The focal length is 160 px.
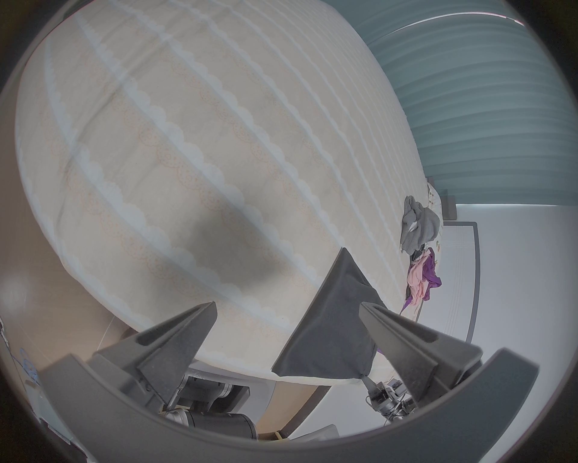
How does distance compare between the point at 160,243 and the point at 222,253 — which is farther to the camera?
the point at 222,253

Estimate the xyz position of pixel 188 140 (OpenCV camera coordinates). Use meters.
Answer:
(-0.094, -0.086, 0.118)

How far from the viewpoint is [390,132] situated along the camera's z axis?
0.45 meters

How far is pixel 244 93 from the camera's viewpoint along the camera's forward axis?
0.14 meters

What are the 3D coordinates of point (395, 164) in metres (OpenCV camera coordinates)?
(0.363, -0.233, 0.441)

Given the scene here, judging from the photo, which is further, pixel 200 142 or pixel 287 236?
pixel 287 236

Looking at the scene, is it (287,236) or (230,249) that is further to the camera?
(287,236)

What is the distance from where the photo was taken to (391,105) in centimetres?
52.5

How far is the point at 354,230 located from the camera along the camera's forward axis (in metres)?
0.28

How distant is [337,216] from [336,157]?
10.2cm

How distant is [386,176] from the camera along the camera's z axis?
1.251ft

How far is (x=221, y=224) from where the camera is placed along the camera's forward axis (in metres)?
0.14

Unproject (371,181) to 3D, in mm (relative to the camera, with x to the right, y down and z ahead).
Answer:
(186, -116, 318)

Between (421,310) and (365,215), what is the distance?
1.15 metres

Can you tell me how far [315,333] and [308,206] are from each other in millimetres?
188

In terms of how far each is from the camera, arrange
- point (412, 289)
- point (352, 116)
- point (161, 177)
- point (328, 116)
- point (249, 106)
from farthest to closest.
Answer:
point (412, 289) → point (352, 116) → point (328, 116) → point (249, 106) → point (161, 177)

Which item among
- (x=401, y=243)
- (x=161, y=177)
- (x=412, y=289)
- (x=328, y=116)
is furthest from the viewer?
(x=412, y=289)

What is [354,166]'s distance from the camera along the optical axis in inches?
10.88

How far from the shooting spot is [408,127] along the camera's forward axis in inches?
28.54

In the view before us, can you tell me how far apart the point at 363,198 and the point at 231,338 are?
322 millimetres

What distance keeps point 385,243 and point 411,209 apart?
269 millimetres

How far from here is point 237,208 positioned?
151mm

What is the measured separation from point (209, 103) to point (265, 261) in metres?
0.18
